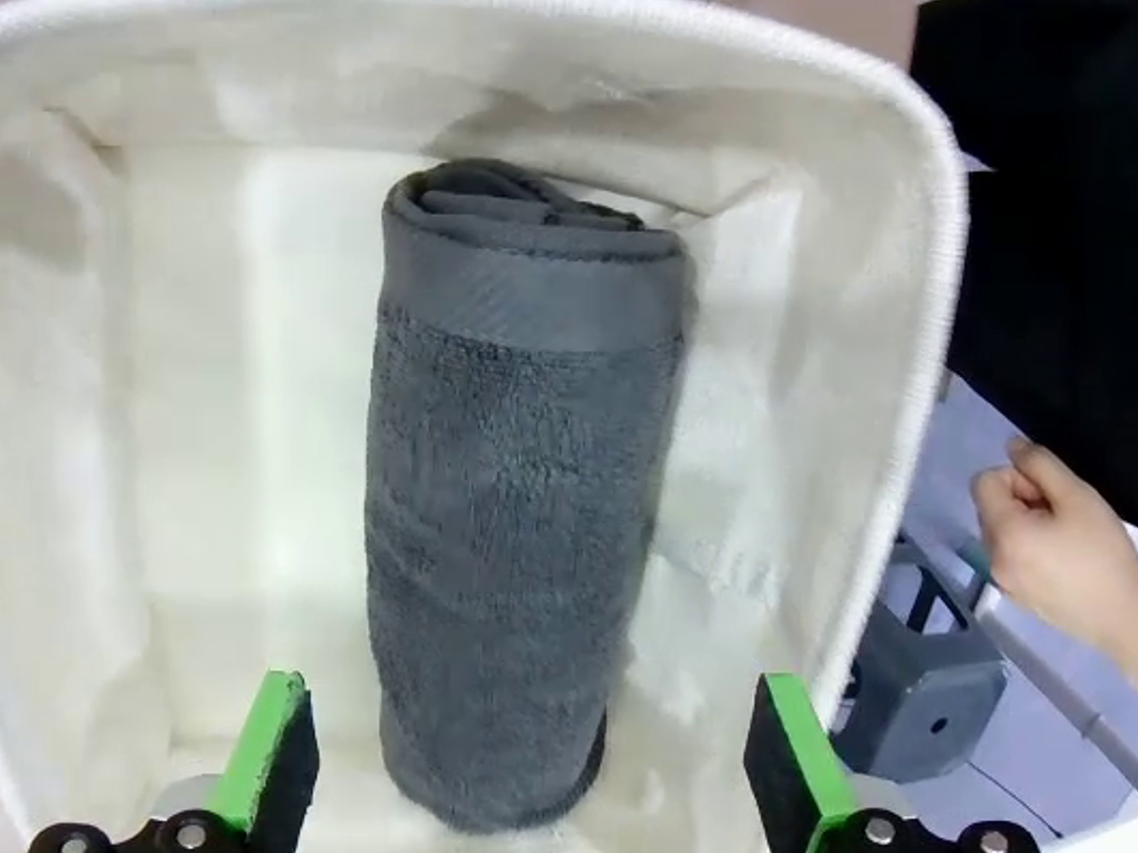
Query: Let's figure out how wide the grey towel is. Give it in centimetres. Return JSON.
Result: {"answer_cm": 8.2}
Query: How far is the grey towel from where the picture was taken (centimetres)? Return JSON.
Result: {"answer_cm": 19.1}
